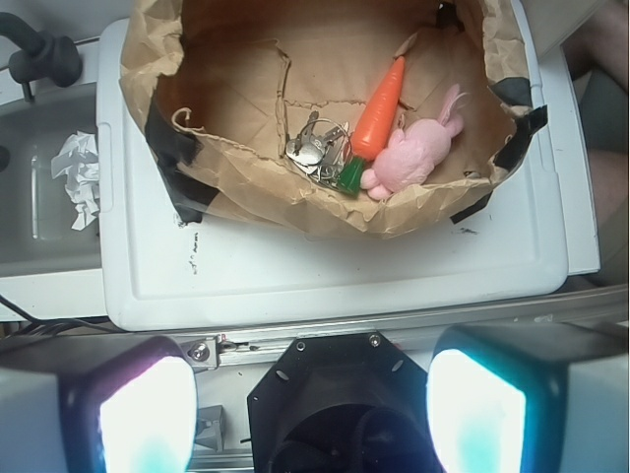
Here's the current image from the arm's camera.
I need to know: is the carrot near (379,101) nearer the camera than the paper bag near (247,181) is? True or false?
False
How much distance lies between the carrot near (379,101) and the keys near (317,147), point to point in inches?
2.5 inches
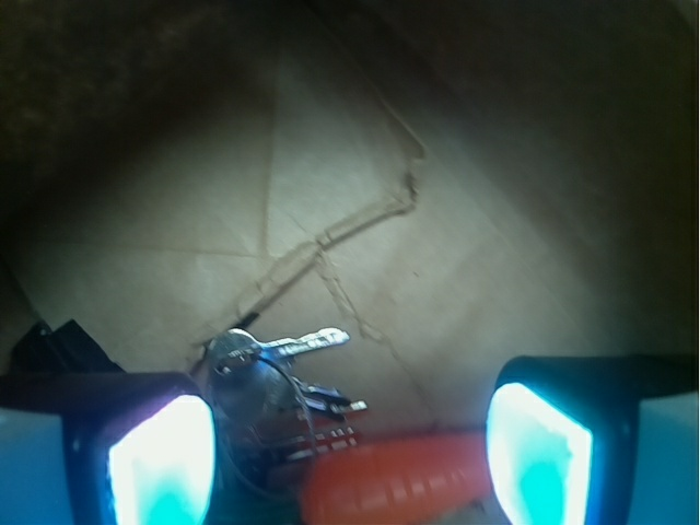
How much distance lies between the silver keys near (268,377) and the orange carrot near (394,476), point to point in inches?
2.1 inches
